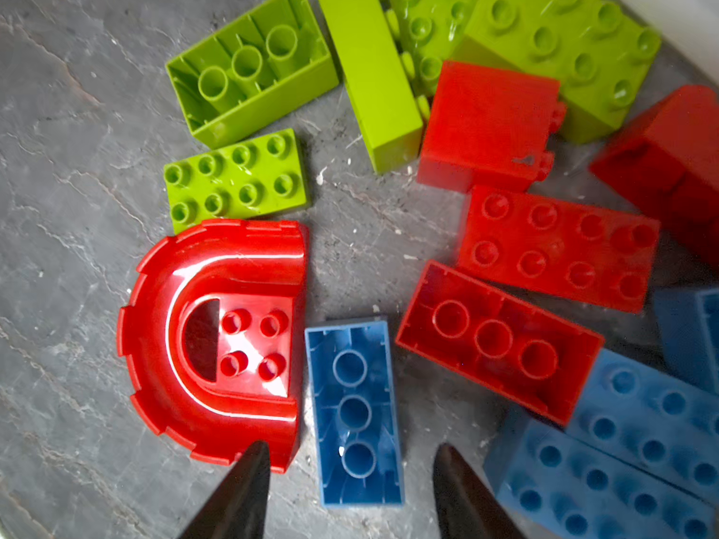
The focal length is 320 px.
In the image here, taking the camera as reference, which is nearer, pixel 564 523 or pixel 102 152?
pixel 564 523

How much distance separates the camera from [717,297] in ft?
0.349

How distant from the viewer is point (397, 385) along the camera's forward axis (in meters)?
0.141

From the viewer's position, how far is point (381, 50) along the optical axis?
113 millimetres

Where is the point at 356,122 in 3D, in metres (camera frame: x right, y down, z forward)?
(-0.002, -0.062, 0.145)

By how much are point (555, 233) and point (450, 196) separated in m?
0.043

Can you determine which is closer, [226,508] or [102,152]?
[226,508]

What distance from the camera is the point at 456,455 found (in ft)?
0.283

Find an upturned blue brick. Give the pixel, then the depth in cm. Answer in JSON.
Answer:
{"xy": [354, 413], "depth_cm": 12.4}

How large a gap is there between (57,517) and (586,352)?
0.843 feet

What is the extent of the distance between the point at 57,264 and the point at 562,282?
233 millimetres

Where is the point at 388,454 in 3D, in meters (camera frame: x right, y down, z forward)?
(0.011, 0.068, 0.125)

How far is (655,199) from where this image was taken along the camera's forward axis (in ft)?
0.390

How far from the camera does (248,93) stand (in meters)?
0.136

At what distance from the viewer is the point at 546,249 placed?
0.374 feet

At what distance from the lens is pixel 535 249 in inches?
4.40

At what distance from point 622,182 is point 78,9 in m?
0.266

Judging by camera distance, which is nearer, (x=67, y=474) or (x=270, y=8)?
(x=270, y=8)
